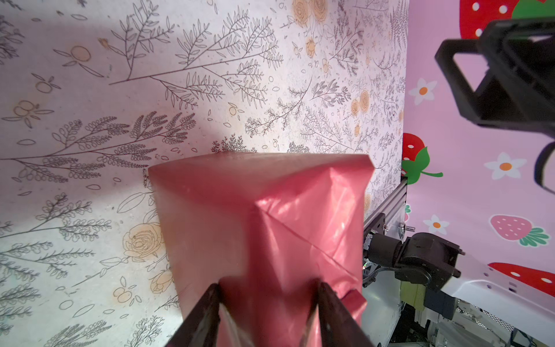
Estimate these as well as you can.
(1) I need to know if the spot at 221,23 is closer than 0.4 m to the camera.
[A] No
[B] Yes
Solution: B
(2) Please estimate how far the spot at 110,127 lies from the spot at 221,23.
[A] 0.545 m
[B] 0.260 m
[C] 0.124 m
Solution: C
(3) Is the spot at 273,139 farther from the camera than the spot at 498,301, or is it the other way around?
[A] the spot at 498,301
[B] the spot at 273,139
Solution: A
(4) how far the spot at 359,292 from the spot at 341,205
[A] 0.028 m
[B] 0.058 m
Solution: B
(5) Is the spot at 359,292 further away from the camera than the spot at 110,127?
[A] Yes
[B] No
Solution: B
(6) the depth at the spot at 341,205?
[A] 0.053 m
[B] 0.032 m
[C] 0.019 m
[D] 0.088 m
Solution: D
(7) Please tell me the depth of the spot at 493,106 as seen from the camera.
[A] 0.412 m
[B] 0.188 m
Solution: B
